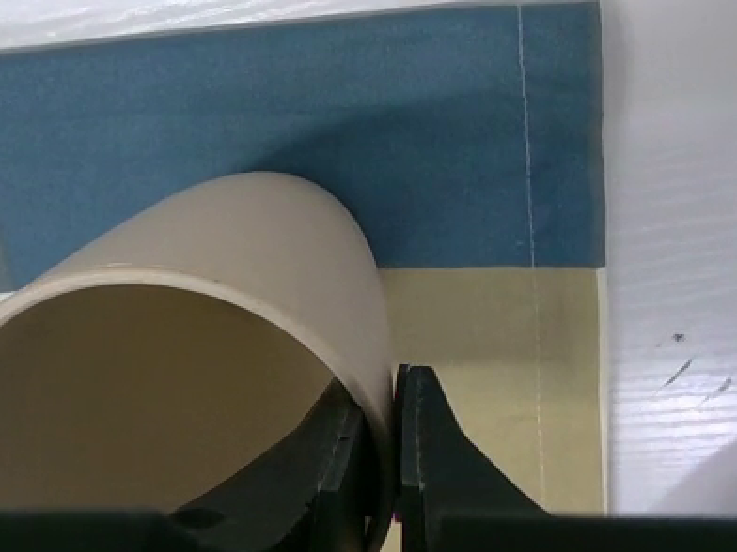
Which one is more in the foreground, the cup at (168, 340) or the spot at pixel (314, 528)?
the spot at pixel (314, 528)
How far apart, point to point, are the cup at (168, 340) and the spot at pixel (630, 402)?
about 135 millimeters
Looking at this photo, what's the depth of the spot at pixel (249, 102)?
about 208 millimeters
